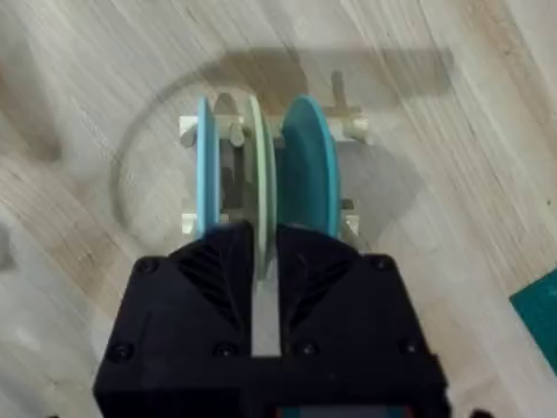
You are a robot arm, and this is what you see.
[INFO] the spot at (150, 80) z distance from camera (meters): 0.282
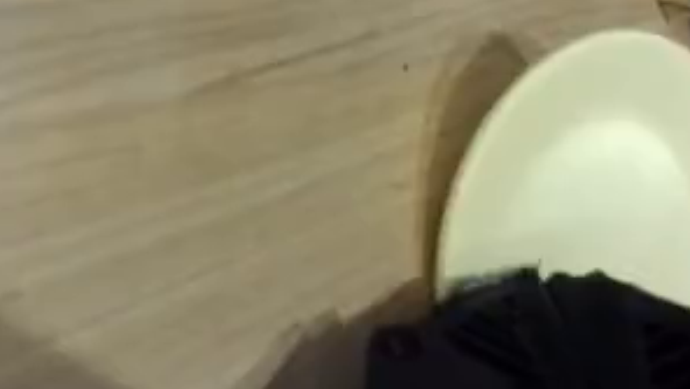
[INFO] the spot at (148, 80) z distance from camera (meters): 0.129
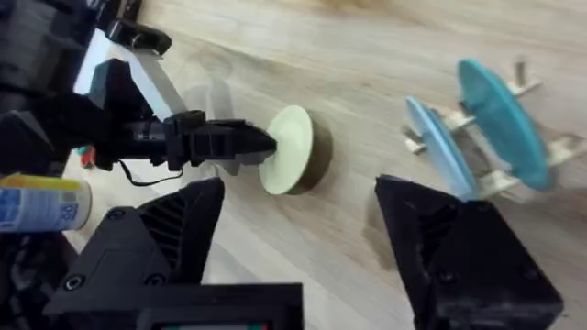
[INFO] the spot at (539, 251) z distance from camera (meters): 0.289
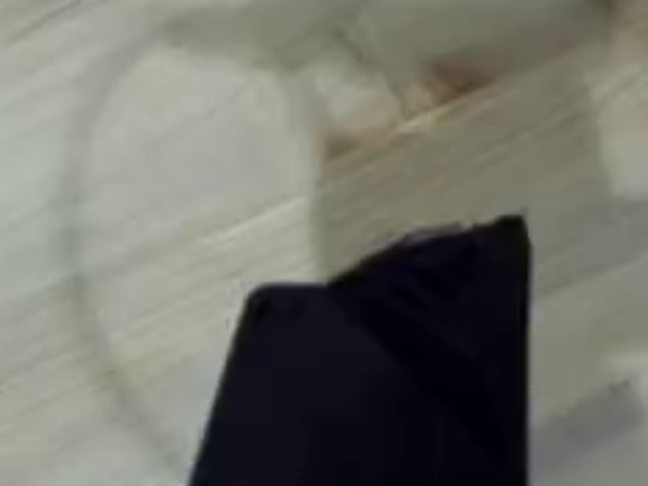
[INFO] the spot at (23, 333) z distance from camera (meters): 0.431
